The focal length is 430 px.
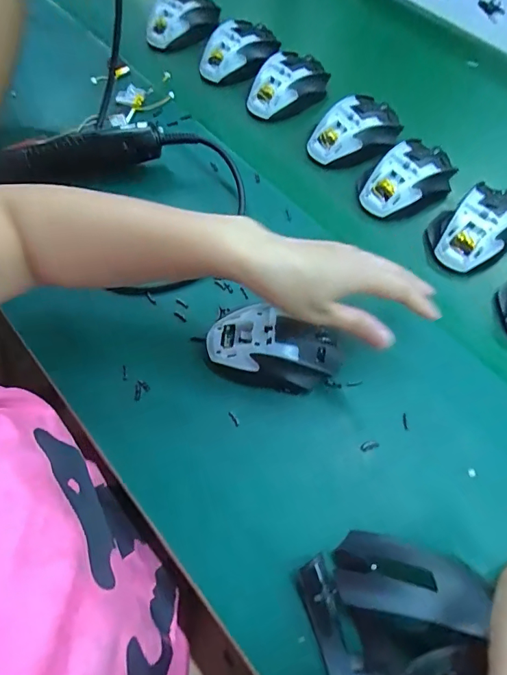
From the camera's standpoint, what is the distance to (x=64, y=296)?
0.422m

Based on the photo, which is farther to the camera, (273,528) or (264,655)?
(273,528)

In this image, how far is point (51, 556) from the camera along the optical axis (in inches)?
8.29

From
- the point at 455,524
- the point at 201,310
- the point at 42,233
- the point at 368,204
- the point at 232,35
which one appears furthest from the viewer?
the point at 232,35

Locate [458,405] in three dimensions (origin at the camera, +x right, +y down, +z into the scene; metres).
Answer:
(0.176, 0.059, 0.373)

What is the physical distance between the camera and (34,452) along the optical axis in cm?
23.6

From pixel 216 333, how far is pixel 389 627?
0.804ft

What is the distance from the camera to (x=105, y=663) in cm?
20.5

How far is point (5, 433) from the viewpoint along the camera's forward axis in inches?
9.00

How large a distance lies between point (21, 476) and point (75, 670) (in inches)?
3.59

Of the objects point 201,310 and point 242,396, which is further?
point 201,310

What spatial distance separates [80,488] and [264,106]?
0.472 metres

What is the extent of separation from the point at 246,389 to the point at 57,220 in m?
0.195

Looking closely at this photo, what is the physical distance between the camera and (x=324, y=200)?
1.609ft

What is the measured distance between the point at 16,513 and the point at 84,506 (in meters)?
0.045

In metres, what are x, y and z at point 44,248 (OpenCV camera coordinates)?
(-0.147, -0.063, 0.304)

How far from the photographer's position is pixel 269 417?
1.205 ft

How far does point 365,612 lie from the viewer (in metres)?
0.283

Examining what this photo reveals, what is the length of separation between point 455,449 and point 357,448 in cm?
8.0

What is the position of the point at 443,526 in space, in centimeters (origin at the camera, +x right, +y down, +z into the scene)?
(14.3, 14.2, 32.7)

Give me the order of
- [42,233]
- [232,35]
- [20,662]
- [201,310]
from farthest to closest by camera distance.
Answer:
1. [232,35]
2. [201,310]
3. [42,233]
4. [20,662]

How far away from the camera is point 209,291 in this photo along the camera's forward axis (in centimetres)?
42.3

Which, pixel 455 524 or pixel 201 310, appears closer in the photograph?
pixel 455 524
